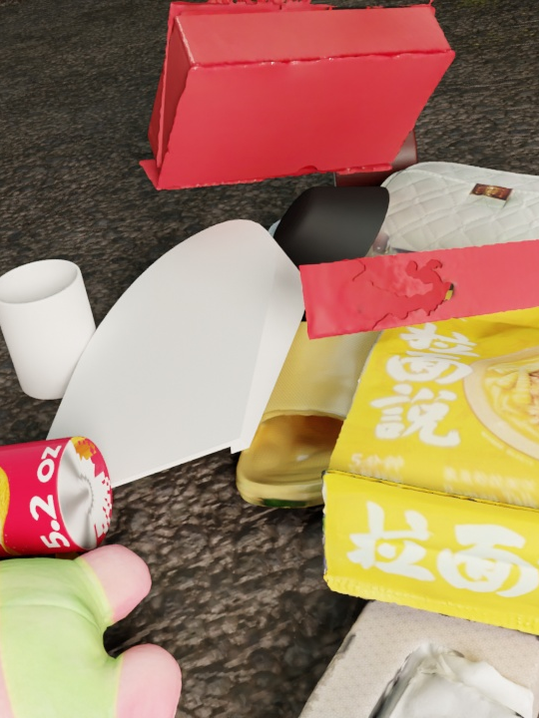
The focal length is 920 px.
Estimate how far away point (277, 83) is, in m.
0.73
